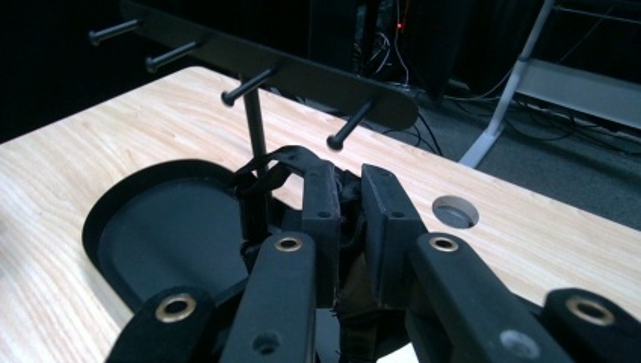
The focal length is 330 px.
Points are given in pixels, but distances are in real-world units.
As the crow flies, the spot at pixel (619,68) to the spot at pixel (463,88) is 0.67 metres.
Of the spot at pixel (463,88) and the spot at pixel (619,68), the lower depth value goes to the spot at pixel (619,68).
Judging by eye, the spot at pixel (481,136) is 1.53 metres from the camera.
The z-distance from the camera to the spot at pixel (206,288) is 0.29 metres.
